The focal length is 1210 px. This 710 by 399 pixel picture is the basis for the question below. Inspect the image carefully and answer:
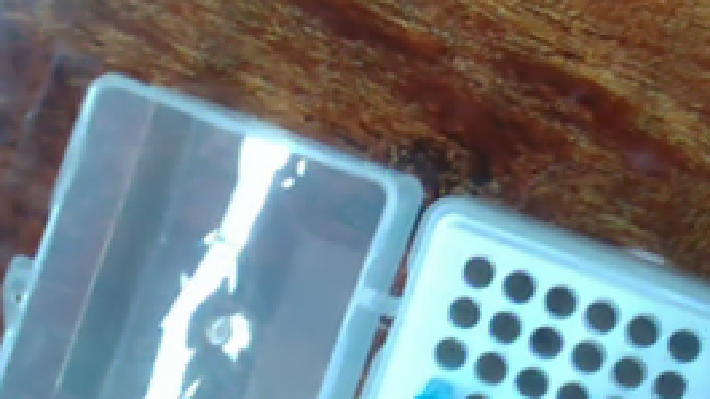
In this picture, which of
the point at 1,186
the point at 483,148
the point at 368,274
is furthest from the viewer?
the point at 1,186

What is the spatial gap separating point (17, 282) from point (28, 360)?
0.98 inches

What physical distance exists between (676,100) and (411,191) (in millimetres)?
81

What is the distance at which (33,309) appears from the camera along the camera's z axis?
35.4 cm

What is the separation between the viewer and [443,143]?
350mm

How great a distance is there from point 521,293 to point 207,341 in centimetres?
11.0

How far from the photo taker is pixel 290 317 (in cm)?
35.9

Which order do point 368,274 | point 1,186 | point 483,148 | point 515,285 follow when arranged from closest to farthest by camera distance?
1. point 515,285
2. point 368,274
3. point 483,148
4. point 1,186

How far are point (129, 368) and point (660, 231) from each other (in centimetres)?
15.8

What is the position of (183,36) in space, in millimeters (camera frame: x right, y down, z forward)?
(-49, -48, 361)

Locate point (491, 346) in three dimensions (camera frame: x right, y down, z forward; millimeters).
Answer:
(33, 36, 294)

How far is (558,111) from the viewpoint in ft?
1.125

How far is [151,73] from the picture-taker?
0.364 metres

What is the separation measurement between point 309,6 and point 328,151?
44 mm

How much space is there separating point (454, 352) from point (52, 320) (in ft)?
0.426

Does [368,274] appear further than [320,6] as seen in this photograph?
No

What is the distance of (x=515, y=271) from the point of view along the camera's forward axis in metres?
0.293

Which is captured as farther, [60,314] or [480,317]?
[60,314]

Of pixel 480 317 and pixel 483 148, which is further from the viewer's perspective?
pixel 483 148

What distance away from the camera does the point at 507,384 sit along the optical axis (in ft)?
0.965

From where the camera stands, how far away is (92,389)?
37.0 centimetres

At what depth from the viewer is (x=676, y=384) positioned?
0.286 meters

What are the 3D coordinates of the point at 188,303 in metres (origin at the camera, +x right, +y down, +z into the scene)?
(-0.047, 0.030, 0.364)
